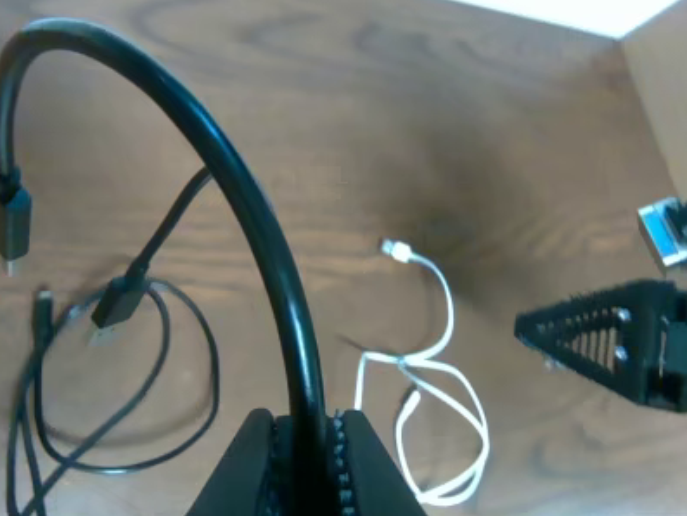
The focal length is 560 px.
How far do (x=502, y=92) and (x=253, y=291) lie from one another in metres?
0.452

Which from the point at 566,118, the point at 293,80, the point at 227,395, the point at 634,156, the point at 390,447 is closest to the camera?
the point at 227,395

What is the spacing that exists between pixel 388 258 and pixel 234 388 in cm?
19.6

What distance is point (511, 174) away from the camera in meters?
0.676

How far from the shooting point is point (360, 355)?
19.18 inches

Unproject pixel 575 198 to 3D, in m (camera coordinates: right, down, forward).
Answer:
(0.294, -0.076, 0.732)

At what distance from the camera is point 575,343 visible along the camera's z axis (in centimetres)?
33.0

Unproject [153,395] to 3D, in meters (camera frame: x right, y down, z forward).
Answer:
(-0.132, 0.095, 0.385)

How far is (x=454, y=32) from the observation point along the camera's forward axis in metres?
0.702

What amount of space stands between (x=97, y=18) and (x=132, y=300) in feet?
0.796

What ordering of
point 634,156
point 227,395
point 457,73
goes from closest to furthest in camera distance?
1. point 227,395
2. point 457,73
3. point 634,156

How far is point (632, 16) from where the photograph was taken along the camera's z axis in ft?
2.892

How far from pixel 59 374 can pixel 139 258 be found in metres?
0.092

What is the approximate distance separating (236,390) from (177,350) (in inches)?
2.11

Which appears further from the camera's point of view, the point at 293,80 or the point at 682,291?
the point at 293,80

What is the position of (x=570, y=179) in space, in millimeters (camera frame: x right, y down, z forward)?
(291, -102, 739)

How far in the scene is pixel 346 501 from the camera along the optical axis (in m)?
0.075

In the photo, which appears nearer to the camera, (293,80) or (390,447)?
(390,447)

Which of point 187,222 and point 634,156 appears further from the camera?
point 634,156

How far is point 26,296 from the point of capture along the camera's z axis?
35.9 cm

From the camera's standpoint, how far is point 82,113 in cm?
41.5

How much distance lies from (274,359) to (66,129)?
0.236m

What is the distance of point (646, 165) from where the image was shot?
86.0cm
